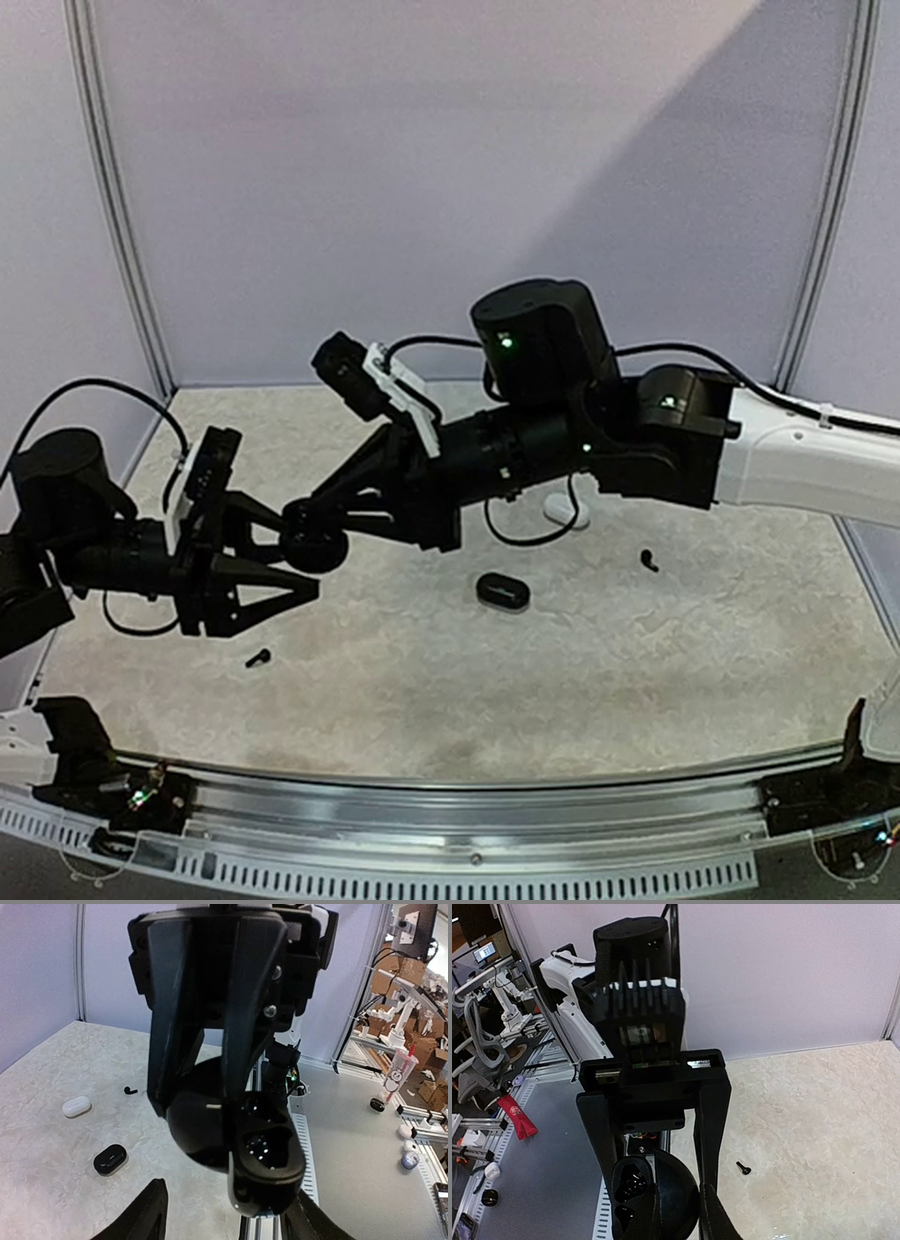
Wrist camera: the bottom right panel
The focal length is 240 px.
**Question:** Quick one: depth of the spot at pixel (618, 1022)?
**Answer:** Around 0.085 m.

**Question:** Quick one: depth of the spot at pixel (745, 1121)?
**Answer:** Around 0.474 m.

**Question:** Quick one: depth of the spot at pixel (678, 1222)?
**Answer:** Around 0.080 m.

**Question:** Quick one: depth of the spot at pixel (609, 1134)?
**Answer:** Around 0.134 m.

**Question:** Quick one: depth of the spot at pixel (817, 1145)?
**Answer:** Around 0.397 m.

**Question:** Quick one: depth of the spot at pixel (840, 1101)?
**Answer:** Around 0.452 m.

